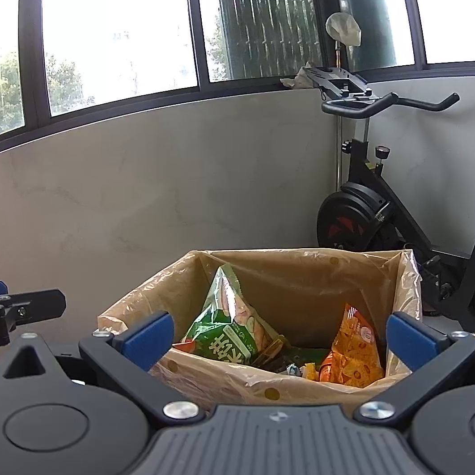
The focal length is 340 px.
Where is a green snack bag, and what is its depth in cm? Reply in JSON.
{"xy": [227, 332], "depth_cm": 34.6}
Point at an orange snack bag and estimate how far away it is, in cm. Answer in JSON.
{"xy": [356, 366], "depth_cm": 30.0}
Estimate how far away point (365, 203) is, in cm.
125.6
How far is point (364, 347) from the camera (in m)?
0.319
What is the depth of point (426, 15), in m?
1.147
